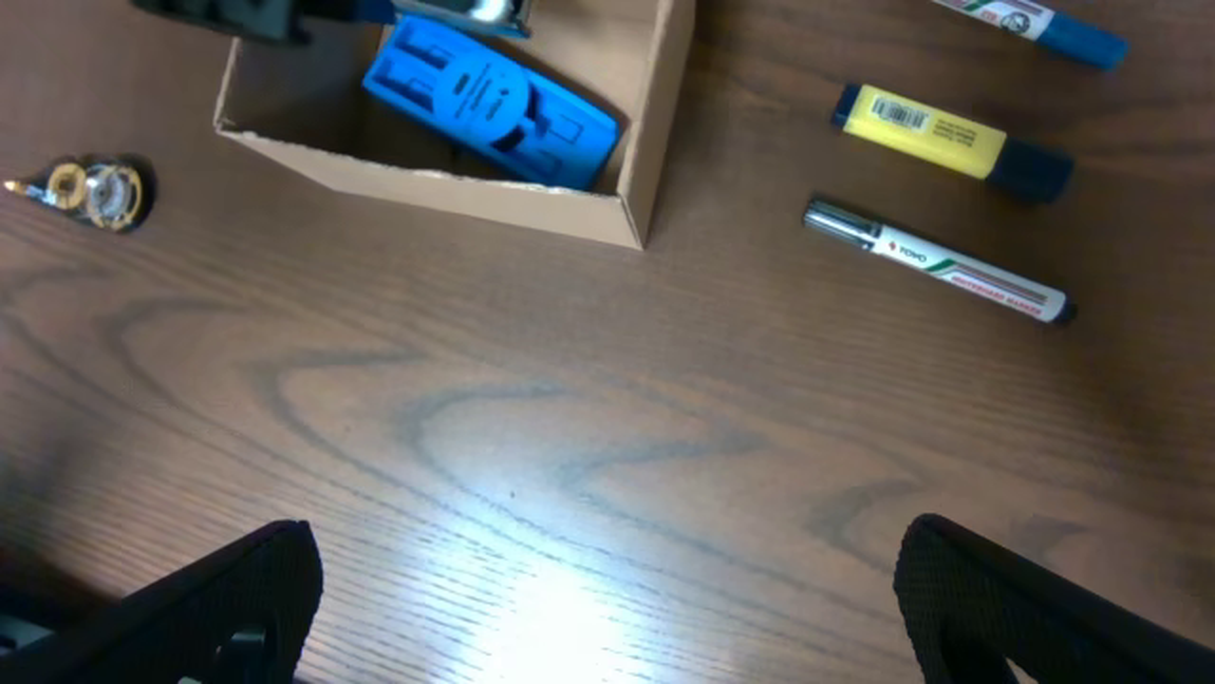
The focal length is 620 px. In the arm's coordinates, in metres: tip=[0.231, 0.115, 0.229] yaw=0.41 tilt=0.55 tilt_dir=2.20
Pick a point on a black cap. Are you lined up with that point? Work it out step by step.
Black cap: at (1031, 171)
Going straight down, the gripper lands at: (662, 449)
Error right in the picture ≈ 0.183 m
Error up in the picture ≈ 0.140 m
Picture right, in the arm's axes = (cos(yaw), sin(yaw)) = (cos(0.41), sin(0.41)) = (0.917, 0.399)
Picture up, in the arm's axes = (-sin(yaw), cos(yaw)) = (-0.399, 0.917)
Move = error right · picture right + error up · picture up = 0.183 · (0.917, 0.399) + 0.140 · (-0.399, 0.917) = (0.112, 0.201) m
New position = tip + move = (0.231, 0.115) + (0.112, 0.201) = (0.343, 0.316) m
Length of the move = √(0.112² + 0.201²) = 0.230 m
Lined up (within 0.02 m)? 0.230 ≥ 0.02, so no
